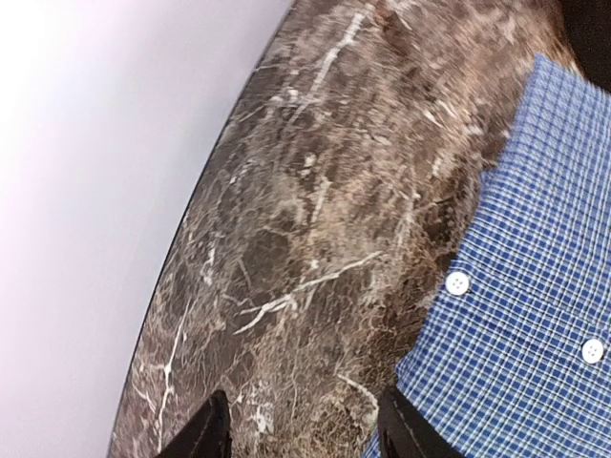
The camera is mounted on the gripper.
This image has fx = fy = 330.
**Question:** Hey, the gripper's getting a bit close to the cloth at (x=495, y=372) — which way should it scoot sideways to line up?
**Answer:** right

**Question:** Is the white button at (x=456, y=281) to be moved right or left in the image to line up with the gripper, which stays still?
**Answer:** left

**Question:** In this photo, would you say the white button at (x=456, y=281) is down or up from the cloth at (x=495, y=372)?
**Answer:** up

